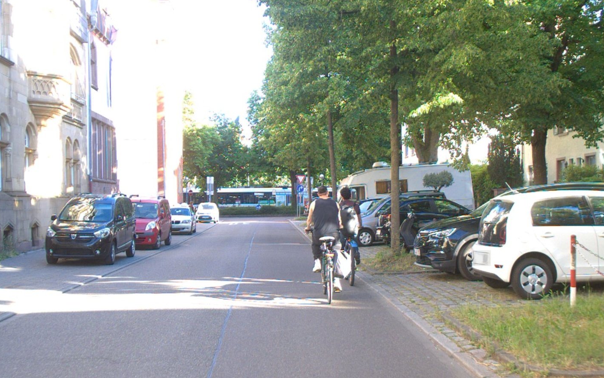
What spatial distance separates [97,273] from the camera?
51.9 ft

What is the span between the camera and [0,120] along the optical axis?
63.9ft

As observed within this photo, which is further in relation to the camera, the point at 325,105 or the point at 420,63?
the point at 325,105

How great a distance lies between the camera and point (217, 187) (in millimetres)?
76603

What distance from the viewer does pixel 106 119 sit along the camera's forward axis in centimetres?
3291

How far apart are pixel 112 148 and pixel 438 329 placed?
1128 inches

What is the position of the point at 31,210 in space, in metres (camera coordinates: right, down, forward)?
(-8.39, 0.64, 21.23)

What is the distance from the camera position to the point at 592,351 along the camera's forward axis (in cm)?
638

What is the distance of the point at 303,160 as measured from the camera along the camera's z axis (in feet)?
138

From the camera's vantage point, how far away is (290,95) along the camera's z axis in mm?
27608

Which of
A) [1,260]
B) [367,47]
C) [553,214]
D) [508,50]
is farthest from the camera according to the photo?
[1,260]

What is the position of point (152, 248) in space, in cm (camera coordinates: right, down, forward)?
(-549, 207, 2531)

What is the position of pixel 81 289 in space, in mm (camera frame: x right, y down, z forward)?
(-4071, 1770, 12666)

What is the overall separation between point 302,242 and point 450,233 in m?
15.9

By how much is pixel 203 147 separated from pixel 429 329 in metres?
57.3

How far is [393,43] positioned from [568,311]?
7.40 meters

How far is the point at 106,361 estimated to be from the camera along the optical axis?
6.64 metres

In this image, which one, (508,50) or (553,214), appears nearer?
(553,214)

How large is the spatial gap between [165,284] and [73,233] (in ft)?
18.0

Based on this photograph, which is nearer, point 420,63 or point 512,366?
point 512,366

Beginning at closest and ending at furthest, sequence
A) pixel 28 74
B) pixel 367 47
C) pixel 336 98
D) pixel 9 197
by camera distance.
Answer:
pixel 367 47
pixel 9 197
pixel 28 74
pixel 336 98

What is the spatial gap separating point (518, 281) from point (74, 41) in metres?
22.5

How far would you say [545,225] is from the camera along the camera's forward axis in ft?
32.8
